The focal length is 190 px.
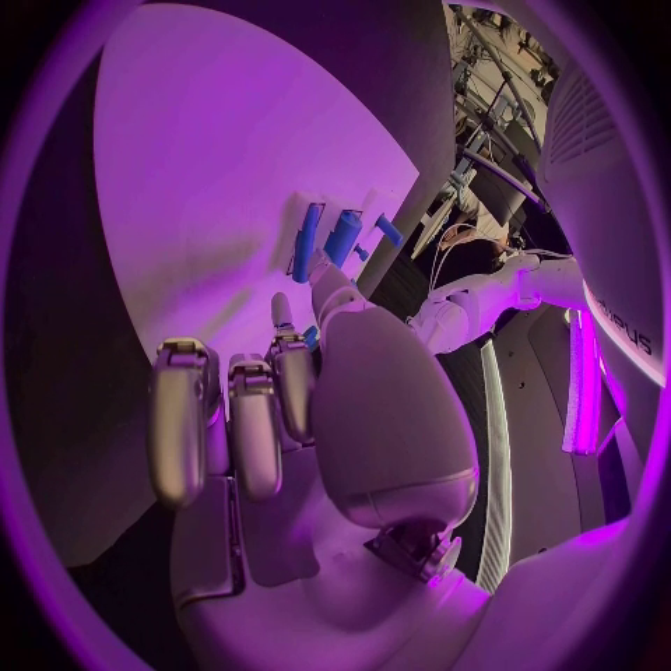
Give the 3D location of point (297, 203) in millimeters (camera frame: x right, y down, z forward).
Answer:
(-23, -71, 115)

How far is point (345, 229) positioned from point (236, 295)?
0.095 meters

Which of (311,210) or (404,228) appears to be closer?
(311,210)

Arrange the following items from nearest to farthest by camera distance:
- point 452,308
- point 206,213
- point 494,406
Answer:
point 206,213
point 452,308
point 494,406

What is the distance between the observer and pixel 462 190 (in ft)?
3.340

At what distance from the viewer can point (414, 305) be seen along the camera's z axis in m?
1.791

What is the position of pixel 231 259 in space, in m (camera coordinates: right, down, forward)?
(-0.062, -0.038, 0.105)

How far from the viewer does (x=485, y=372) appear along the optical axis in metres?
2.235

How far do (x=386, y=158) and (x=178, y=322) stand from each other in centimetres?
21.9

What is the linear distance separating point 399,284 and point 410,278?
0.860ft

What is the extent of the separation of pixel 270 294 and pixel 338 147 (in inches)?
4.54

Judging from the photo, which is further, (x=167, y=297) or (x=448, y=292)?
(x=448, y=292)

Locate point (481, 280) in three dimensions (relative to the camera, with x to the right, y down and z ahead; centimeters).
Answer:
(32.5, -9.4, 32.6)

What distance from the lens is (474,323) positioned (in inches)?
12.77

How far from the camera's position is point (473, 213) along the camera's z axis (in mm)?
1166

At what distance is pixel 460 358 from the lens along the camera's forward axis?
1952 millimetres

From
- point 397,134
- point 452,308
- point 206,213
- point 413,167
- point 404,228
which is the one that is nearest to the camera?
point 206,213

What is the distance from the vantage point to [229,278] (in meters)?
0.114

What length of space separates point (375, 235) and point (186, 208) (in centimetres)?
27.7

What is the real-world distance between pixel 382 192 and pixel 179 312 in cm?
23.0

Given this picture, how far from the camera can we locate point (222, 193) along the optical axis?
7.3 cm

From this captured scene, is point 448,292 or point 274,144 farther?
point 448,292

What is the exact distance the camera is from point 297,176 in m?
0.102
